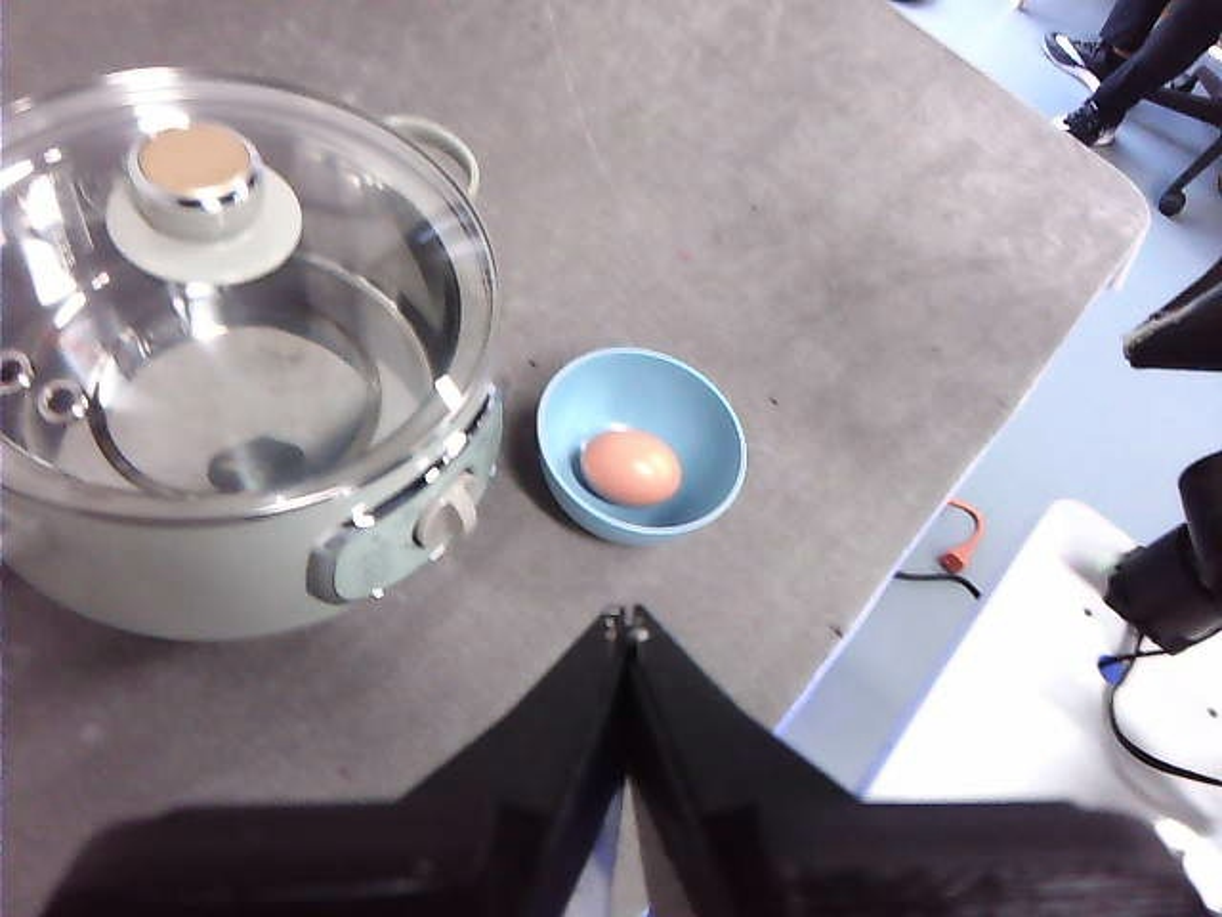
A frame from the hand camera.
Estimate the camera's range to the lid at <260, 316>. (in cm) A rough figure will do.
About 47 centimetres
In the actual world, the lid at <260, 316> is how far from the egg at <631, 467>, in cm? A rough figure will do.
About 22 centimetres
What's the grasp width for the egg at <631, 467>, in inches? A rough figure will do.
About 2 inches
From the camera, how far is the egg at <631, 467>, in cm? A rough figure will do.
About 50 centimetres
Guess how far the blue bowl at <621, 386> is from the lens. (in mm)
About 524 millimetres
